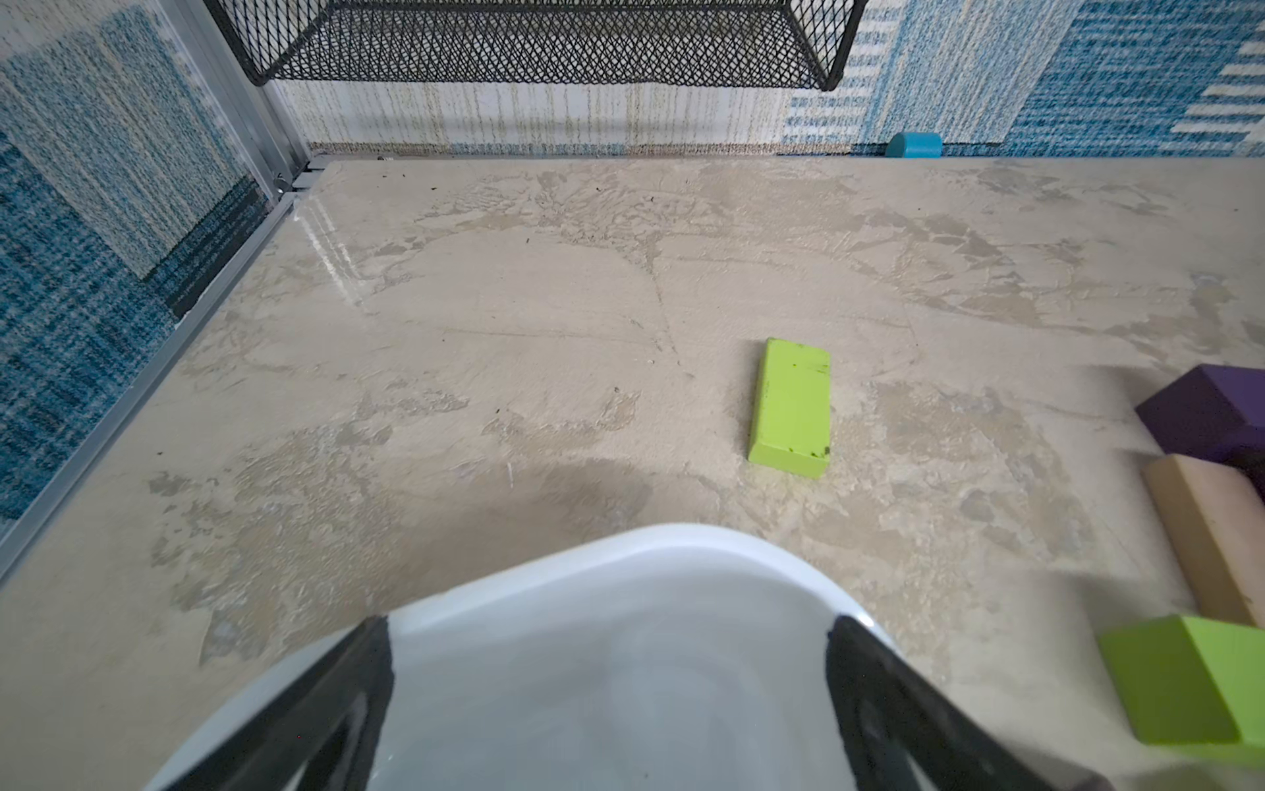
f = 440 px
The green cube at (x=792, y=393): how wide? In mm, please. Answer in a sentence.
Edge to edge, the green cube at (x=792, y=393) spans 30 mm.
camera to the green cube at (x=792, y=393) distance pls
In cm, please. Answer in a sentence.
The green cube at (x=792, y=393) has a depth from the camera of 19.2 cm.
